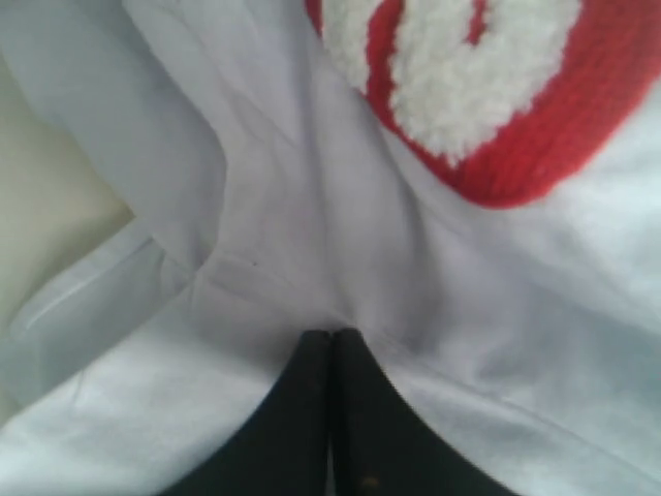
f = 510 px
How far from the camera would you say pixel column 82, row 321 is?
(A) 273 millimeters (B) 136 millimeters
B
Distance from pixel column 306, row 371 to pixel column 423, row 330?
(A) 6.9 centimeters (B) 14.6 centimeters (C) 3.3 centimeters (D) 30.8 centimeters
C
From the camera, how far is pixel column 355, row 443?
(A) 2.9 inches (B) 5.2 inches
A
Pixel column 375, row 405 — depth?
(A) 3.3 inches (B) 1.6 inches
A
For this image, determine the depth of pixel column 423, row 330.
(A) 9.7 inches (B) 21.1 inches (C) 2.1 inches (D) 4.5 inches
D
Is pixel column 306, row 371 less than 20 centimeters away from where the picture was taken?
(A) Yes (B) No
A
